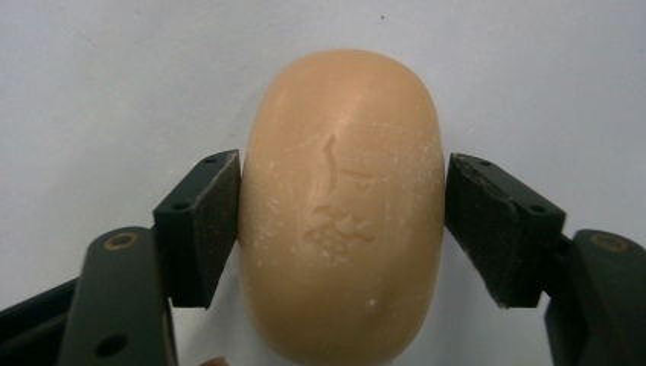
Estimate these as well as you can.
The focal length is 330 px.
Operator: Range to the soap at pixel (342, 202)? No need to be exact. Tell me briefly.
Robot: Roughly 80 millimeters.
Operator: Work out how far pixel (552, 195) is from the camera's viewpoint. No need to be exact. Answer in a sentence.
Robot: I'd say 115 millimeters.
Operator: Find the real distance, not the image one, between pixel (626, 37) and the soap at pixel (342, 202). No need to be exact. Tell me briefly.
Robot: Around 128 millimeters.
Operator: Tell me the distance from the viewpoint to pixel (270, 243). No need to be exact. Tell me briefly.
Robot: About 83 millimeters from the camera.
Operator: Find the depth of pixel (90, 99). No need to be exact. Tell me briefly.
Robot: Close to 117 millimeters.
